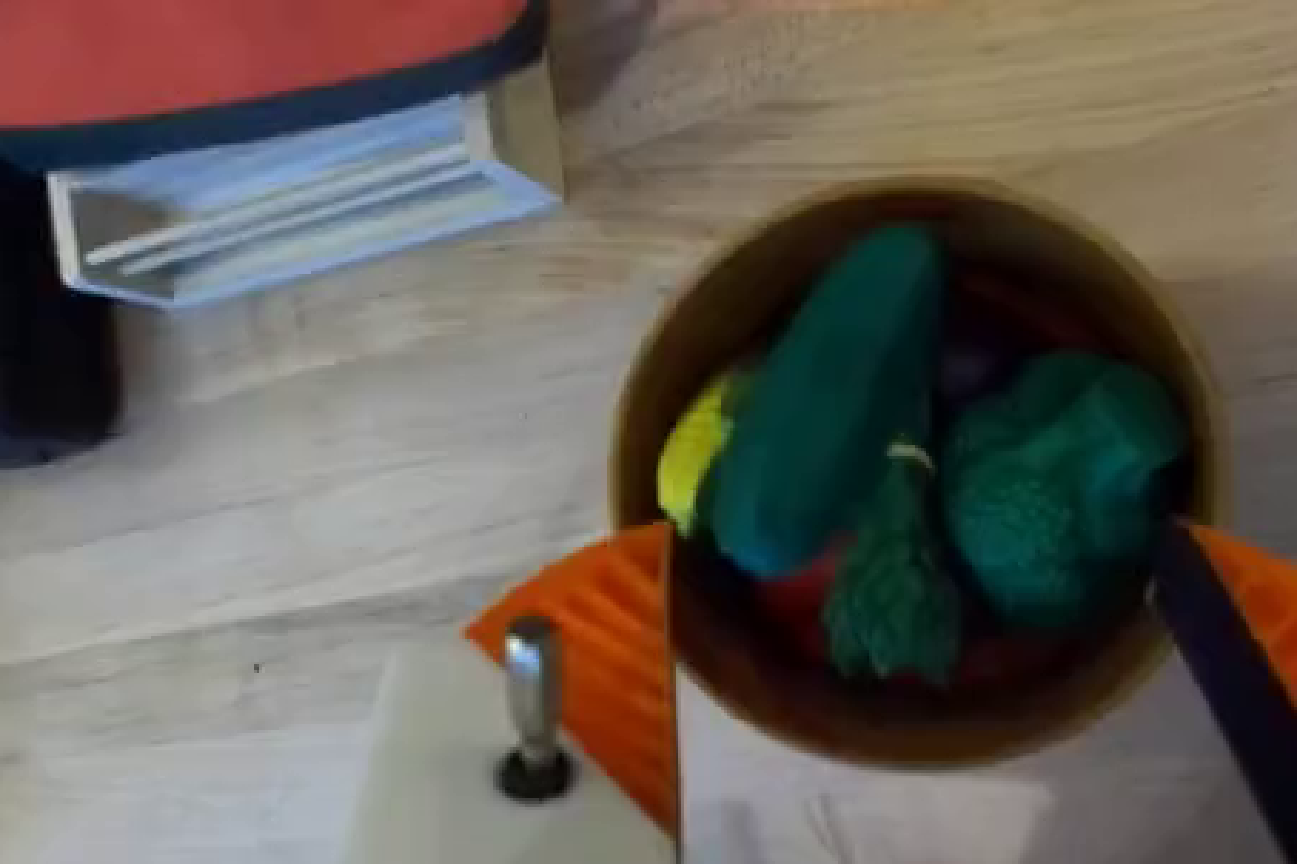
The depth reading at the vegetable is 9.5 in.
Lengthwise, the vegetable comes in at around 3.5 in.
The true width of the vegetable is 1.4 in.
